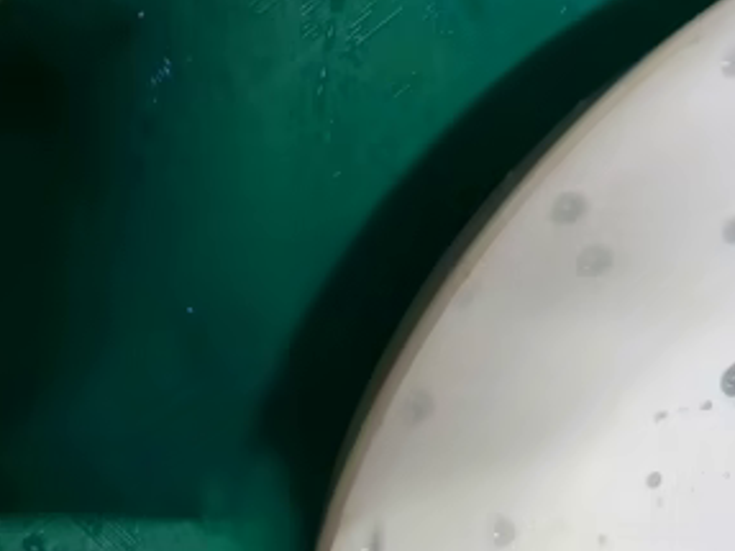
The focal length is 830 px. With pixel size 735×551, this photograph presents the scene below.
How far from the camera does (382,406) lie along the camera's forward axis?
0.104 metres

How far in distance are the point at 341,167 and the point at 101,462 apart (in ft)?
0.152

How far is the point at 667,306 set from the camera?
111 mm

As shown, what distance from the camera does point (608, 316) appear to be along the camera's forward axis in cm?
10.9

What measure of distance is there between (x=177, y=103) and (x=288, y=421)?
0.136 feet

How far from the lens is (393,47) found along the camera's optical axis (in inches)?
3.89

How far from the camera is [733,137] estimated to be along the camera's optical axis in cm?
10.8

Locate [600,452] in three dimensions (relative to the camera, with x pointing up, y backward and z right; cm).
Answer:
(-2.4, -11.4, 3.1)

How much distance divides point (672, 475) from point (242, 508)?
6.0cm

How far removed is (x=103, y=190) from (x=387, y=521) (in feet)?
0.178

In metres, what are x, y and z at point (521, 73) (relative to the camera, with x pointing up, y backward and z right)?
(0.024, -0.104, 0.018)

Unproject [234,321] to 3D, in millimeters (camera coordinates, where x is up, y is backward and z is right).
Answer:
(-6, -101, -16)

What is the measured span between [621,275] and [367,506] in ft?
0.142

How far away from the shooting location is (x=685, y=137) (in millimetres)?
106

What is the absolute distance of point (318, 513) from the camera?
0.109 metres

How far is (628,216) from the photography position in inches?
4.20

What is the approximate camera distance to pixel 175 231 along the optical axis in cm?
9.6
